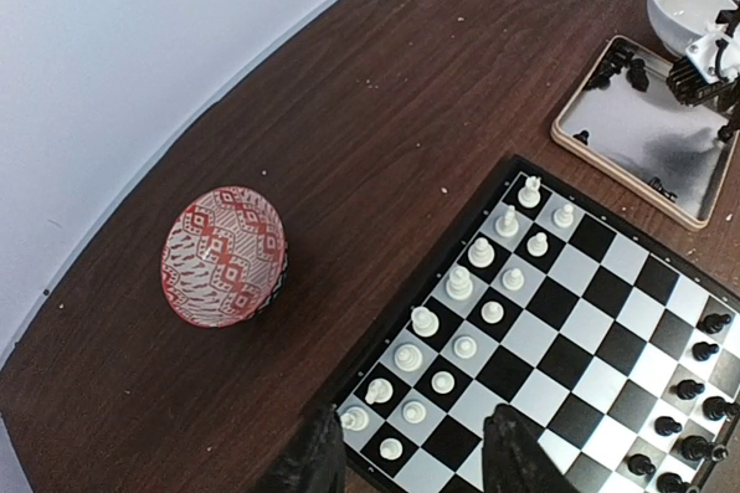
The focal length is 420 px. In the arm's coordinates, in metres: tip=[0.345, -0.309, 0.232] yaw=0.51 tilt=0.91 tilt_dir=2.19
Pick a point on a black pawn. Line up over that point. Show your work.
Black pawn: pixel (704, 350)
Where the gripper would land: (451, 412)
Offset right in the image ≈ 0.198 m
Offset up in the image ≈ 0.024 m
Image right, in the arm's axes = (cos(yaw), sin(yaw)) = (cos(0.51), sin(0.51)) = (0.873, 0.488)
Image up, in the arm's axes = (-sin(yaw), cos(yaw)) = (-0.488, 0.873)
Move = offset right * image right + offset up * image up = 0.198 * (0.873, 0.488) + 0.024 * (-0.488, 0.873) = (0.161, 0.118) m
New position = tip + move = (0.345, -0.309) + (0.161, 0.118) = (0.506, -0.191) m
Distance to move = sqrt(0.161^2 + 0.118^2) = 0.200 m
Lined up before moving (within 0.02 m)? 0.200 >= 0.02, so no
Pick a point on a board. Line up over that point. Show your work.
Board: pixel (589, 350)
Where the gripper would land: (451, 412)
Offset right in the image ≈ 0.102 m
Offset up in the image ≈ 0.038 m
Image right, in the arm's axes = (cos(yaw), sin(yaw)) = (cos(0.51), sin(0.51)) = (0.873, 0.488)
Image up, in the arm's axes = (-sin(yaw), cos(yaw)) = (-0.488, 0.873)
Move = offset right * image right + offset up * image up = 0.102 * (0.873, 0.488) + 0.038 * (-0.488, 0.873) = (0.071, 0.083) m
New position = tip + move = (0.345, -0.309) + (0.071, 0.083) = (0.416, -0.226) m
Distance to move = sqrt(0.071^2 + 0.083^2) = 0.109 m
Lined up before moving (within 0.02 m)? 0.109 >= 0.02, so no
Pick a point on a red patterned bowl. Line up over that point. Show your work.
Red patterned bowl: pixel (225, 251)
Where the gripper would land: (451, 412)
Offset right in the image ≈ -0.199 m
Offset up in the image ≈ 0.130 m
Image right, in the arm's axes = (cos(yaw), sin(yaw)) = (cos(0.51), sin(0.51)) = (0.873, 0.488)
Image up, in the arm's axes = (-sin(yaw), cos(yaw)) = (-0.488, 0.873)
Move = offset right * image right + offset up * image up = -0.199 * (0.873, 0.488) + 0.130 * (-0.488, 0.873) = (-0.237, 0.016) m
New position = tip + move = (0.345, -0.309) + (-0.237, 0.016) = (0.108, -0.293) m
Distance to move = sqrt((-0.237)^2 + 0.016^2) = 0.238 m
Lined up before moving (within 0.02 m)? 0.238 >= 0.02, so no
